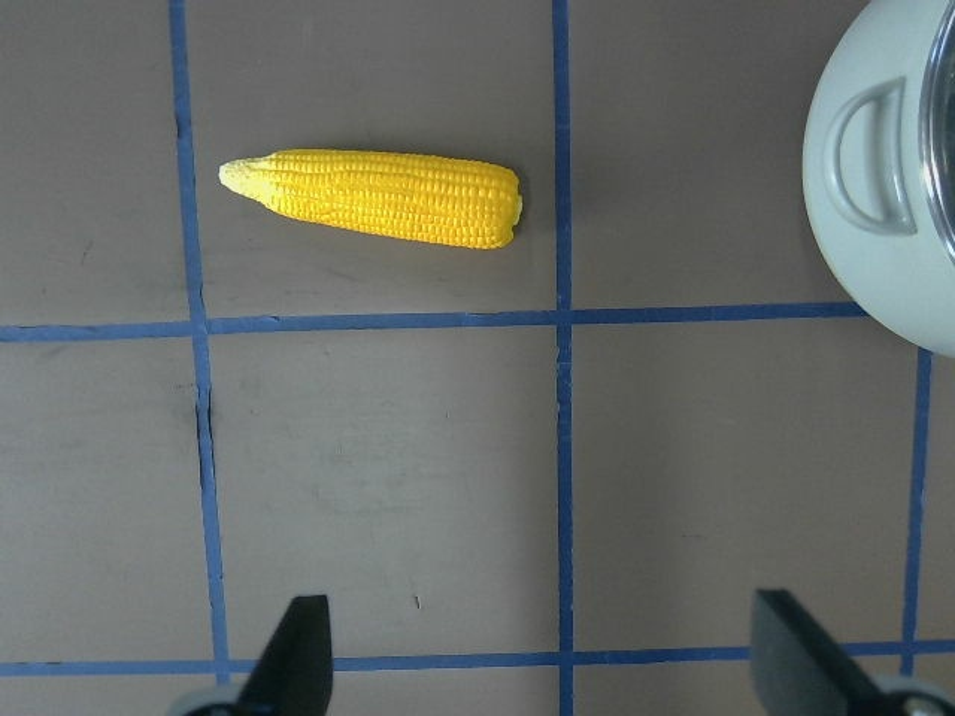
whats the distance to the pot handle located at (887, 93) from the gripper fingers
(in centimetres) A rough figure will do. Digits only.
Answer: 30
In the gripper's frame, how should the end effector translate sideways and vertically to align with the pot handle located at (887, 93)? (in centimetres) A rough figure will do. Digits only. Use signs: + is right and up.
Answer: [18, 17]
